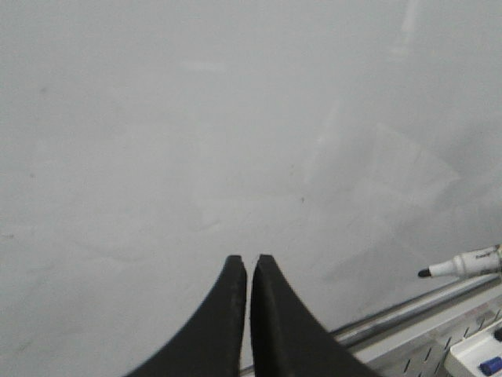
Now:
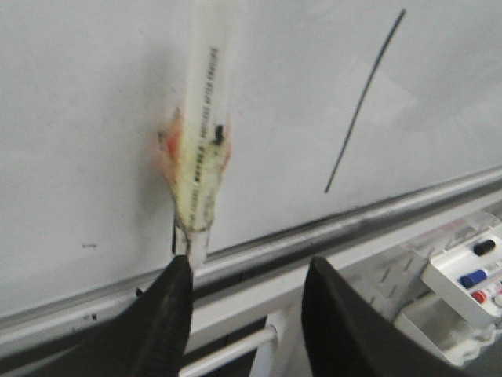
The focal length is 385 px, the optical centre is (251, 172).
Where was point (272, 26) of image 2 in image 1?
[292, 224]
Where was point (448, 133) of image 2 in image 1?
[437, 252]
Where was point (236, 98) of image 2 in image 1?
hidden
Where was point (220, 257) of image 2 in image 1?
hidden
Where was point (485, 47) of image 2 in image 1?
[453, 194]
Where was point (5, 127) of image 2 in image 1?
[153, 306]
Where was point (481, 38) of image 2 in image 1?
[447, 190]
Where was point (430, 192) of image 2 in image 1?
[432, 296]
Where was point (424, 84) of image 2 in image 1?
[406, 227]
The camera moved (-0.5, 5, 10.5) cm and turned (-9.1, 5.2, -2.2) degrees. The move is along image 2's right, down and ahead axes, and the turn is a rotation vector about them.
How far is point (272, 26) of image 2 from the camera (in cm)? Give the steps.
Same point in image 1: (292, 224)
Lens distortion: small
Corrected for the turn = (292, 224) rotated by (9.1, -5.2, 2.2) degrees = (256, 163)
Parallax in y = 163 - 26 = 137 px
Pixels from centre = 163 - 172 = -9 px
Depth = (focal length * move down - pixels from centre * move ahead) / parallax = (385 * 5 - (-9) * 10.5) / 137 = (1925 - (-94.5)) / 137 = 2019.5 / 137 = 14.7 cm
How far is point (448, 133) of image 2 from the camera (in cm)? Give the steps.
Same point in image 1: (437, 252)
Lens distortion: small
Corrected for the turn = (437, 252) rotated by (9.1, -5.2, 2.2) degrees = (390, 194)
Parallax in y = 194 - 133 = 61 px
Pixels from centre = 194 - 172 = 22 px
Depth = (focal length * move down - pixels from centre * move ahead) / parallax = (385 * 5 - 22 * 10.5) / 61 = (1925 - 231) / 61 = 1694 / 61 = 27.8 cm
